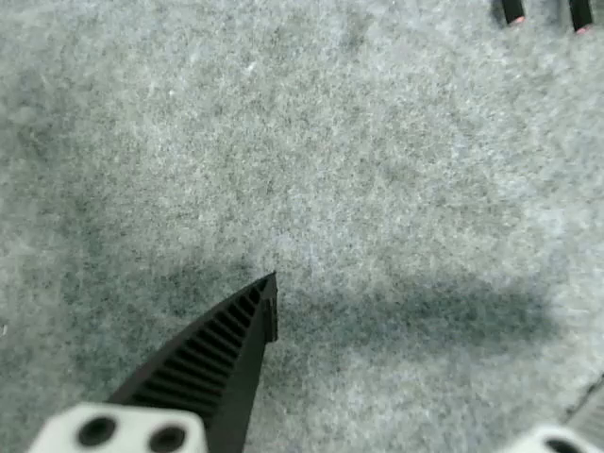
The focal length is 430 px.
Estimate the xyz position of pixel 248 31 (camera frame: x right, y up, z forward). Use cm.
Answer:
(-1.6, 5.8, 12.7)

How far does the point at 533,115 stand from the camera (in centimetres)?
12.1

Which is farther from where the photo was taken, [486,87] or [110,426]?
[486,87]

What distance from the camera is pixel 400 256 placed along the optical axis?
0.12 metres

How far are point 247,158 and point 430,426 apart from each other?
0.09 meters

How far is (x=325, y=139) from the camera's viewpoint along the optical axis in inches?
4.95

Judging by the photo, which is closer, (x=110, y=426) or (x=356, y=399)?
(x=110, y=426)

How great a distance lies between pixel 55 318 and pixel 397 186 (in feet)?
0.36

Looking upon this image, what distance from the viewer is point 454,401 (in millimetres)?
117

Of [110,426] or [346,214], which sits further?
[346,214]

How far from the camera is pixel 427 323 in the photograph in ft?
0.40

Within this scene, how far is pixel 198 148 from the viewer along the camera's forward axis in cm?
12.9

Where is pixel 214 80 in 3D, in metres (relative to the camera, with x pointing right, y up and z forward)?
(-0.026, 0.044, 0.128)

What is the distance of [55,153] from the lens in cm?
13.6

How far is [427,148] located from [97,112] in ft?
0.33

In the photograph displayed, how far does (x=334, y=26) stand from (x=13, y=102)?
0.340ft

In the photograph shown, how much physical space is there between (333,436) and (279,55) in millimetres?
111

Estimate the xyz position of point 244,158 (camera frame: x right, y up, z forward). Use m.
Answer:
(-0.017, 0.021, 0.127)

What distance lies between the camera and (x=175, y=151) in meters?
0.13

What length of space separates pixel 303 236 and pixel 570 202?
0.246 ft

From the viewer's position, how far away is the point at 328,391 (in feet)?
0.40
